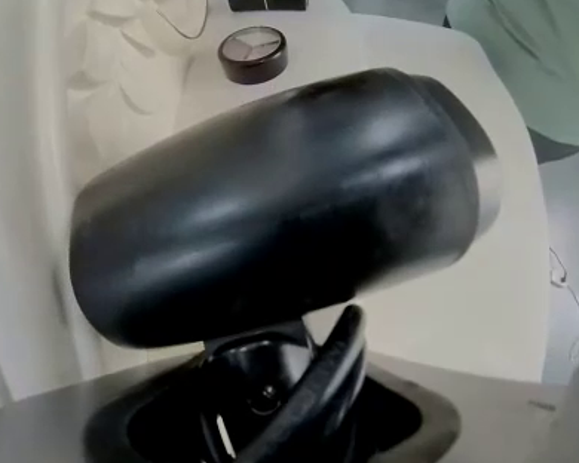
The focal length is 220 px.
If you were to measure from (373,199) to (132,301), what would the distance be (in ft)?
0.29

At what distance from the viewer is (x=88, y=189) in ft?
0.25

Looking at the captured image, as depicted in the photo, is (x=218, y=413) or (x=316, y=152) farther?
(x=218, y=413)

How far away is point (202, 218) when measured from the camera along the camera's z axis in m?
0.07

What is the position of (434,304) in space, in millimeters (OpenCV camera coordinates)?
(145, 71, 199)

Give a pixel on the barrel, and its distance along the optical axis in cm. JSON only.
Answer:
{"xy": [278, 207], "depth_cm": 6.4}

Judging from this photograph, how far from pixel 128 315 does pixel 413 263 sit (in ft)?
0.35

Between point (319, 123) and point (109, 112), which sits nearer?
point (319, 123)

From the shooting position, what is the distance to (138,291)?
68 millimetres

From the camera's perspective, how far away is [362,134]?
0.06 meters

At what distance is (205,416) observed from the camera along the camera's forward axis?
0.255 feet

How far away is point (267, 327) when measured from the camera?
83 mm

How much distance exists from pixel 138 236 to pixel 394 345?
0.22m

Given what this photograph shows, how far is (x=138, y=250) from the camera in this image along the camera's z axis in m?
0.07

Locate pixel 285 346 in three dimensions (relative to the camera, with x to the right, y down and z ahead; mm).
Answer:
(-1, 48, 86)

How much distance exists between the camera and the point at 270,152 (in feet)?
0.21

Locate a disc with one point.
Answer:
(253, 51)

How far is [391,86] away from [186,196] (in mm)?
76

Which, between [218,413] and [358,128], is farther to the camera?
[218,413]
